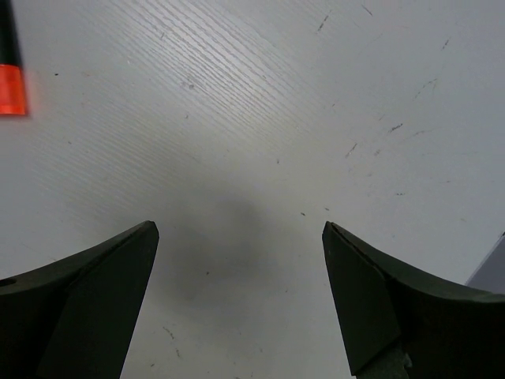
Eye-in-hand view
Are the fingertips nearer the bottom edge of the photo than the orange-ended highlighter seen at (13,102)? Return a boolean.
True.
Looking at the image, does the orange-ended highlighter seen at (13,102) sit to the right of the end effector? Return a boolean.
false
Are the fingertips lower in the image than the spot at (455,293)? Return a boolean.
False.
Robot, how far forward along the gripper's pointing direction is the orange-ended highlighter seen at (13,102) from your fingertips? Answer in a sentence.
Along the tool axis, the orange-ended highlighter seen at (13,102) sits beyond the tool tip by 10.2 cm.
